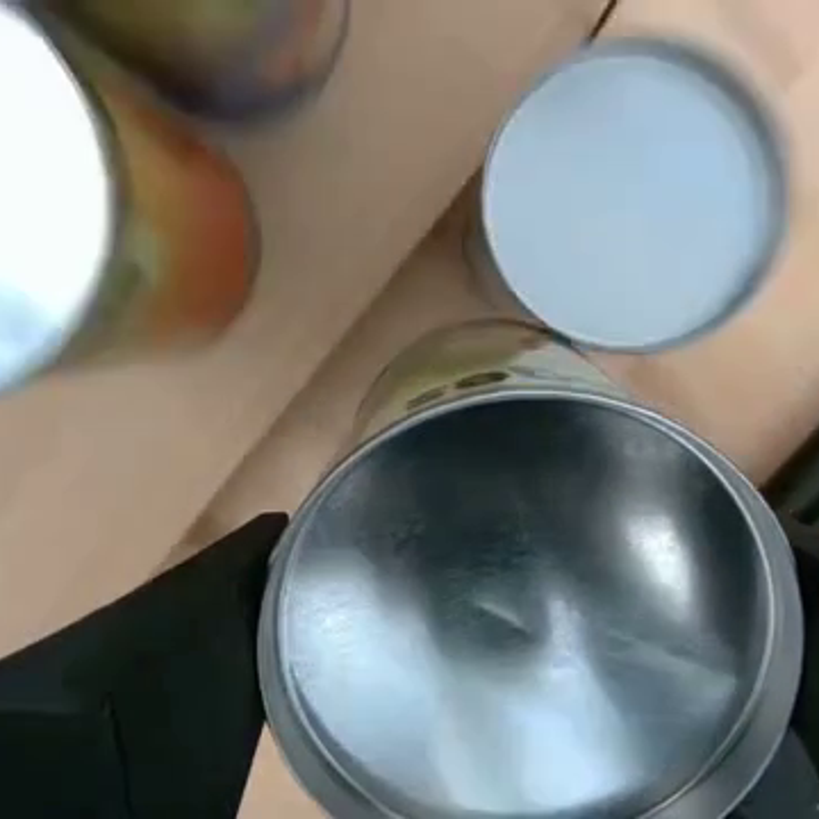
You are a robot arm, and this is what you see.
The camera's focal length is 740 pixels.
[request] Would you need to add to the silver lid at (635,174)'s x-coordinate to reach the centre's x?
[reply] no
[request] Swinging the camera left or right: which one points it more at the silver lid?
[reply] right
